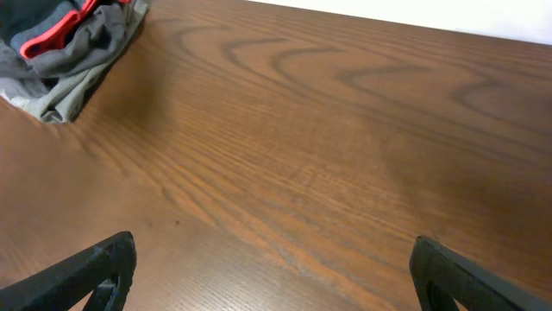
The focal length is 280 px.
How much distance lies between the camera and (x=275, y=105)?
0.384m

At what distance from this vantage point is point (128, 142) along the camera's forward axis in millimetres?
426

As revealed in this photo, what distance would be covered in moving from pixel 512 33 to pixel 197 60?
427mm

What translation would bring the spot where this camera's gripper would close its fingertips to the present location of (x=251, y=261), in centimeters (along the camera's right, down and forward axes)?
(-2.4, 8.4, 21.7)

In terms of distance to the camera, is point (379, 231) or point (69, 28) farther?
point (69, 28)

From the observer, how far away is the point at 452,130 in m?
0.311

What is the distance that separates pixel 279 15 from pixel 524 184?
0.392 metres

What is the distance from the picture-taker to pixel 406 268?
27.1cm

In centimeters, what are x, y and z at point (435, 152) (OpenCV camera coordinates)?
(17.8, -0.2, 30.6)

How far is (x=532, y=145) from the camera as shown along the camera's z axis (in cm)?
28.4

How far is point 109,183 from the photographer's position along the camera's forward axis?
40.5 centimetres

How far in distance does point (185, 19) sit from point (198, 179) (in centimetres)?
31.8

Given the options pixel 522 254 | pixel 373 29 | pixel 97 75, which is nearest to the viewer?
pixel 522 254

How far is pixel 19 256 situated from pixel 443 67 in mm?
627

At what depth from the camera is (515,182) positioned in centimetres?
27.6

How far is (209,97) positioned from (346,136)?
0.211 metres

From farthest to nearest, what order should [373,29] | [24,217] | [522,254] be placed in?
[24,217], [373,29], [522,254]

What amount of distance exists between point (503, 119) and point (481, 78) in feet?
0.188

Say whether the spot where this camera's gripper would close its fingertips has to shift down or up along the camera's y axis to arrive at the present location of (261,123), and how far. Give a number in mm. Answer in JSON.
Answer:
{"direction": "up", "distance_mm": 76}

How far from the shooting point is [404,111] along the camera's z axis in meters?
0.334

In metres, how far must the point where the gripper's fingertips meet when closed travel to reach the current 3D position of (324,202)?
0.229

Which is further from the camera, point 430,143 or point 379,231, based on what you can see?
point 430,143

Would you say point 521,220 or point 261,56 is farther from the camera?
point 261,56

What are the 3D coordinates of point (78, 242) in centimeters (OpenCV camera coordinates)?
(-26.8, 12.0, 38.0)

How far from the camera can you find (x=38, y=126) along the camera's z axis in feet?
1.626

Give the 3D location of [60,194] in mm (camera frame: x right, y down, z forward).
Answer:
(-323, 61, 421)

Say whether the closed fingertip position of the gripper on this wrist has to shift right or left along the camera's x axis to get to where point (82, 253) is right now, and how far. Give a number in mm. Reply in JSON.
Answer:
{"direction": "left", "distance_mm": 51}
